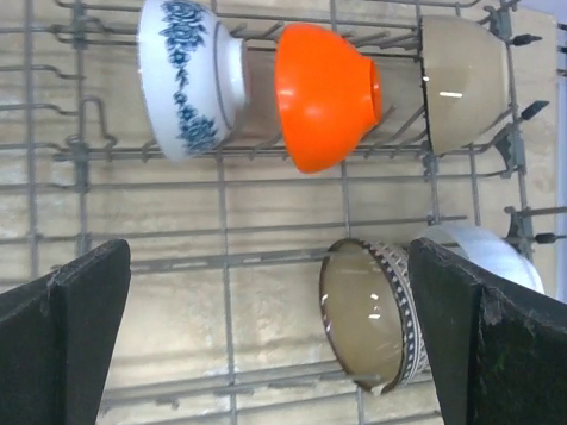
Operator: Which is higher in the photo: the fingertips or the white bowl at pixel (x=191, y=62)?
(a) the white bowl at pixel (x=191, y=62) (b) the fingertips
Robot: (a)
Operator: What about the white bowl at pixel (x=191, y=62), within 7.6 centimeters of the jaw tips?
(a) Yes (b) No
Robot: (b)
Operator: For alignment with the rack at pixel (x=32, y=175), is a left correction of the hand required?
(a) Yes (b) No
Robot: (a)
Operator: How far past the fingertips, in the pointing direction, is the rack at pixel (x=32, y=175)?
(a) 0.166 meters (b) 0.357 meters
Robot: (a)
